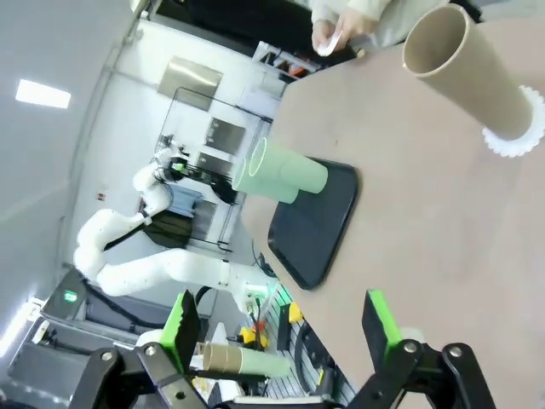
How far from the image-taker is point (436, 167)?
1.280 ft

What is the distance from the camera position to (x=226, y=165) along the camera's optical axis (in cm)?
441.5

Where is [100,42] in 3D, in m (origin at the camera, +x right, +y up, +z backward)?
(-2.011, 1.943, -2.740)

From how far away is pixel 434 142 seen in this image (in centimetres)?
40.3

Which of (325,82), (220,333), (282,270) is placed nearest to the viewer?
(282,270)

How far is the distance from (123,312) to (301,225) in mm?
741

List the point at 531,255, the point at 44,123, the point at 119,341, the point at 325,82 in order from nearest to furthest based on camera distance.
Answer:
the point at 531,255
the point at 325,82
the point at 44,123
the point at 119,341

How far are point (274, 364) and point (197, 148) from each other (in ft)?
12.531

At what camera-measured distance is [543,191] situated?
231 millimetres

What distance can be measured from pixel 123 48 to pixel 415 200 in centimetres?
453.3

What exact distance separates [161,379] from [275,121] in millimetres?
1176

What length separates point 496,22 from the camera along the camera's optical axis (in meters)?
0.311

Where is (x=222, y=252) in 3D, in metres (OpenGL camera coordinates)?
(-0.813, -0.603, -4.605)

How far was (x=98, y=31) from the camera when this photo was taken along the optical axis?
254.0 centimetres

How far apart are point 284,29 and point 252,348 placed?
7.145ft

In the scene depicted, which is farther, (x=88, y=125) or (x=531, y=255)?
(x=88, y=125)

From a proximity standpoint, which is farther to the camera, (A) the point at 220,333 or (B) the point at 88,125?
(B) the point at 88,125

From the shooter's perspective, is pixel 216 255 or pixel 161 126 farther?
pixel 216 255

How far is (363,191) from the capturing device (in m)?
0.540

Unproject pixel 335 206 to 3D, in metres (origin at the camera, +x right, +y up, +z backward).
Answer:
(0.116, 0.012, -0.604)

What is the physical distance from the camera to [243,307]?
3.677 feet

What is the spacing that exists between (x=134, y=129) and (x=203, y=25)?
221.6cm

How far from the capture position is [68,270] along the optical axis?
4.033 meters
